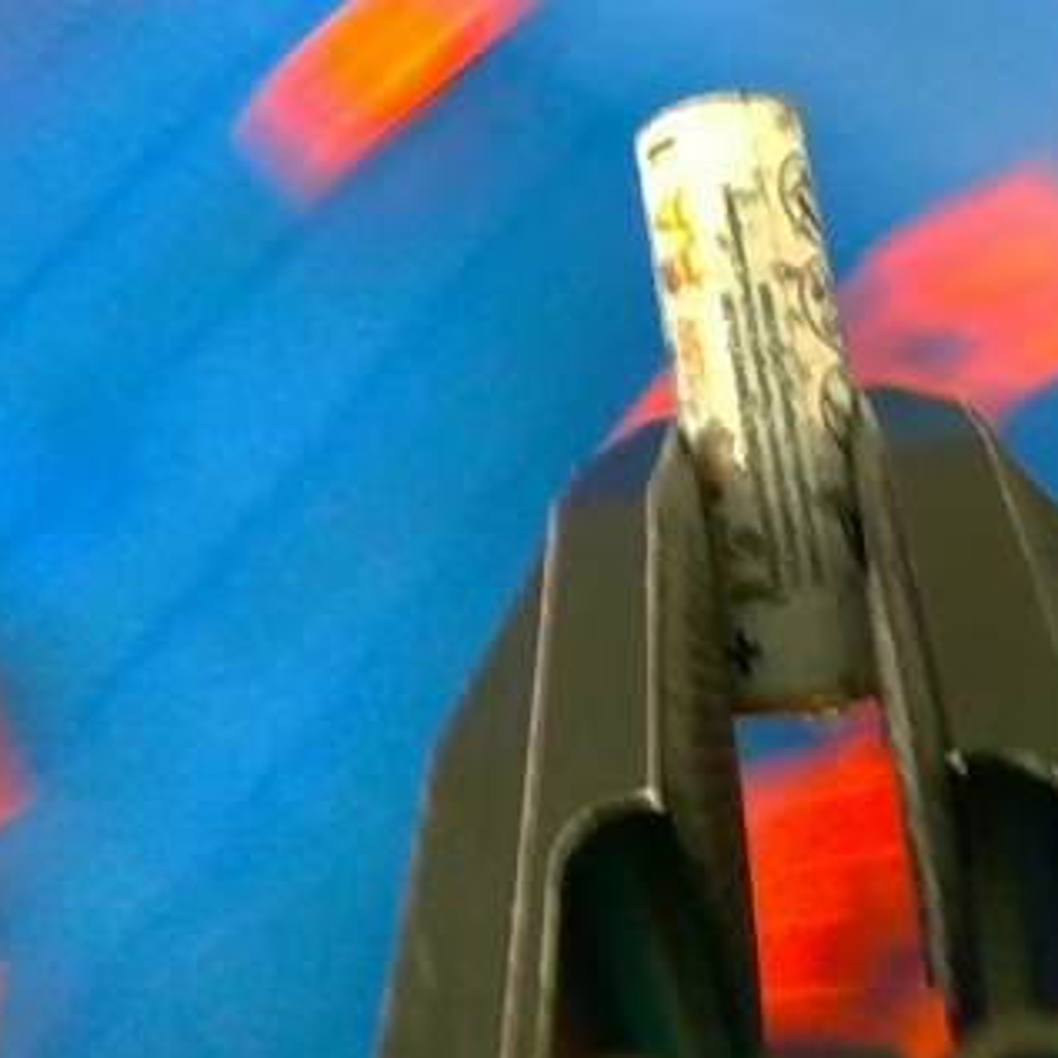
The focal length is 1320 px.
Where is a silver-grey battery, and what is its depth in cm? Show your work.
Position in the image: (762, 388)
Endpoints: (719, 96), (809, 710)
Size in the image = √((809 - 719)² + (710 - 96)²) = 621 px
Actual size ≈ 4.7 cm
Distance = focal length · actual size / size in the image = 1320 · 4.7 / 621 = 10.0 cm
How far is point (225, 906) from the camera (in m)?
0.153
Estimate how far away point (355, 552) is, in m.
0.169
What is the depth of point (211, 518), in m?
0.170
